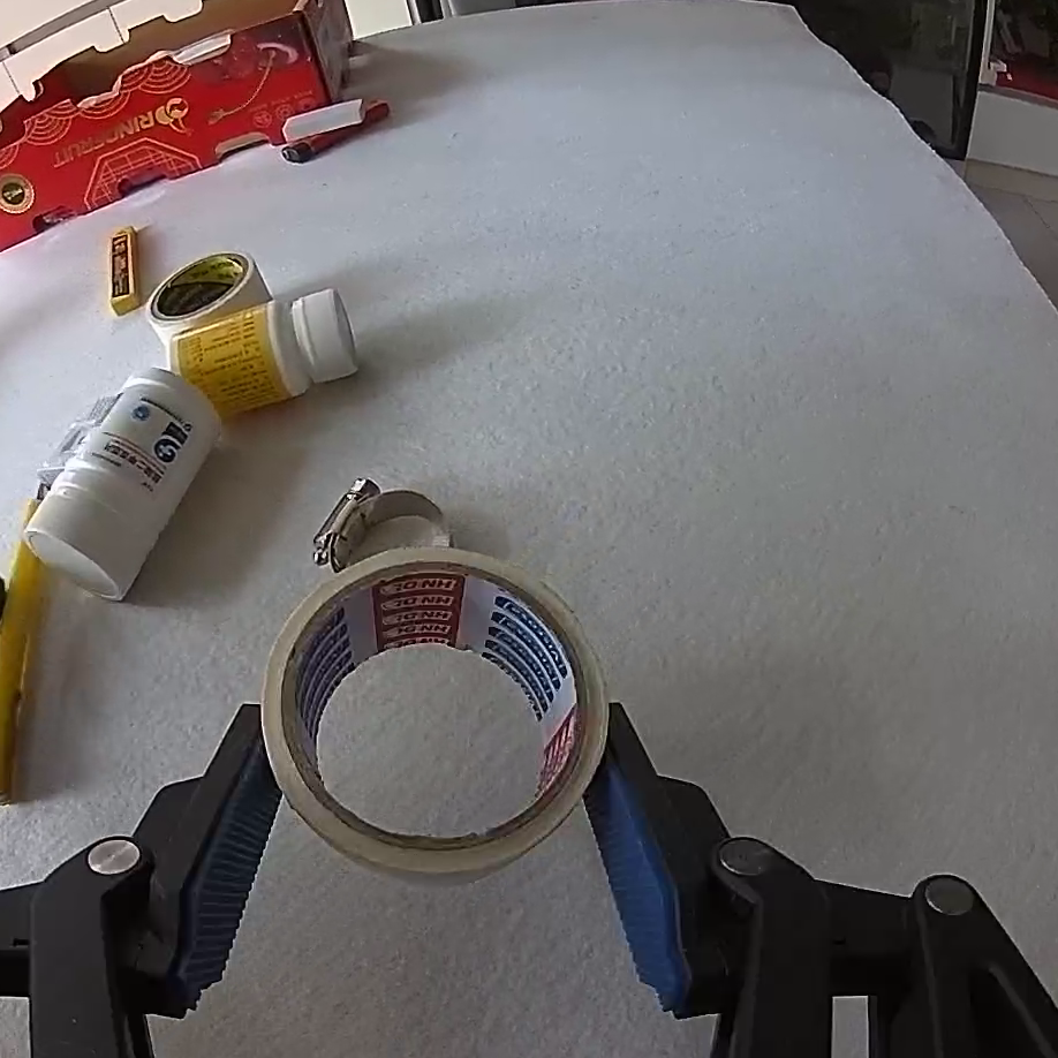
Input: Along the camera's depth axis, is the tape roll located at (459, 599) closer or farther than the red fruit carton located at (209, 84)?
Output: closer
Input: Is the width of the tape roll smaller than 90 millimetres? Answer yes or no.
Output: Yes
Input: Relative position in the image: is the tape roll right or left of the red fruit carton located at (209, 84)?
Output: right
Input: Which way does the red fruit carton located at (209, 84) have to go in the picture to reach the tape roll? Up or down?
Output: down
